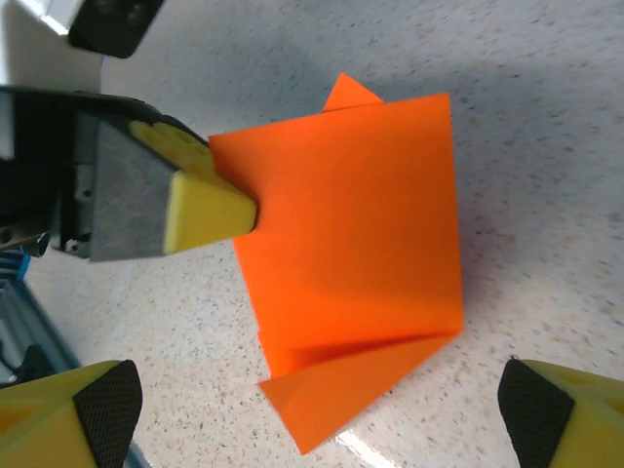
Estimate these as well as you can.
- Give the distance from the end effector fingertips to the orange paper sheet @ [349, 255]. Report lengths in m.
- 0.080 m
